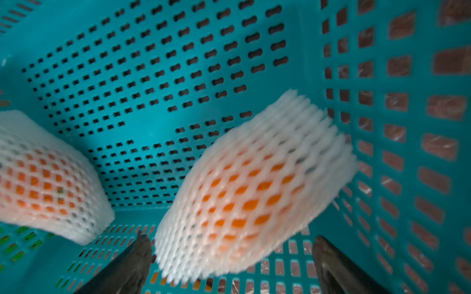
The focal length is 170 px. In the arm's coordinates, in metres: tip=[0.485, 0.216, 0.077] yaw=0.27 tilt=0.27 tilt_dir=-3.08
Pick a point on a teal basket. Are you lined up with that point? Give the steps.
Teal basket: pixel (139, 78)
Spot straight below the gripper: (231, 242)
Gap right in the image ≈ -0.093 m
Gap up in the image ≈ 0.080 m
Image right, in the arm's axes = (cos(yaw), sin(yaw)) = (cos(0.27), sin(0.27)) = (0.964, 0.267)
Image up, in the arm's axes = (-sin(yaw), cos(yaw)) = (-0.267, 0.964)
Move = gap right × image right + gap up × image up = -0.093 × (0.964, 0.267) + 0.080 × (-0.267, 0.964) = (-0.111, 0.052) m
Target = tip + move = (0.485, 0.216) + (-0.111, 0.052) = (0.374, 0.268) m
Distance to move = √((-0.111)² + 0.052²) = 0.123 m
Lined up (within 0.02 m)? 0.123 ≥ 0.02, so no
